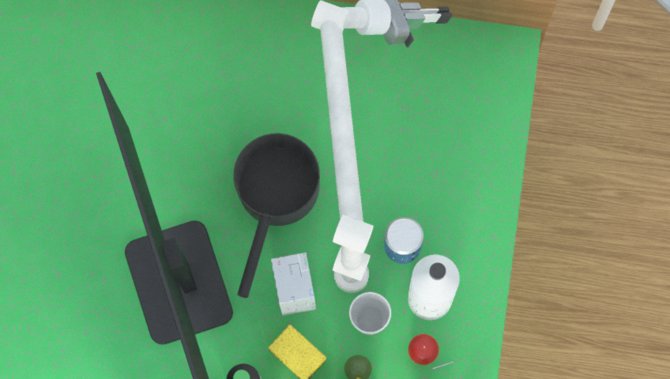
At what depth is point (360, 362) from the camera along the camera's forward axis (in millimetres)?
3201

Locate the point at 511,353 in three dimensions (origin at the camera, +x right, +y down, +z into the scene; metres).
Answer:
(0.424, 0.393, 3.972)

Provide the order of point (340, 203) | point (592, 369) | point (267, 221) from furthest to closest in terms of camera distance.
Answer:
point (592, 369)
point (267, 221)
point (340, 203)

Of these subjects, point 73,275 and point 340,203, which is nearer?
point 340,203

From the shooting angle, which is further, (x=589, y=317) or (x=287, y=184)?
(x=589, y=317)

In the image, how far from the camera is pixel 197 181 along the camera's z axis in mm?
3338

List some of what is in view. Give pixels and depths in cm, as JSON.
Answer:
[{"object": "ball", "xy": [358, 367], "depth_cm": 319.6}, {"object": "box", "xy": [293, 283], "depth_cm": 313.4}]

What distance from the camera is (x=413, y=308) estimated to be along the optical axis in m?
3.230

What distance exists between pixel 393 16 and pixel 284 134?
32.2 cm

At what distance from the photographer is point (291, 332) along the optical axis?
323.0cm

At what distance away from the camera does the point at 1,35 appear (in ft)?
11.195

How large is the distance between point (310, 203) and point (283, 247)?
12.0cm

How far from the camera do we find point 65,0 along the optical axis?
3427 mm

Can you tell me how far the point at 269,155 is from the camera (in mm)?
3344

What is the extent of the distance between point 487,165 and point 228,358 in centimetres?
64.6

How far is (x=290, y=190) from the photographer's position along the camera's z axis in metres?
3.328

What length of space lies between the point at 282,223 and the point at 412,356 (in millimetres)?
370

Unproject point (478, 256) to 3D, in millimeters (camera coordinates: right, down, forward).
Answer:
(286, 133, 3298)
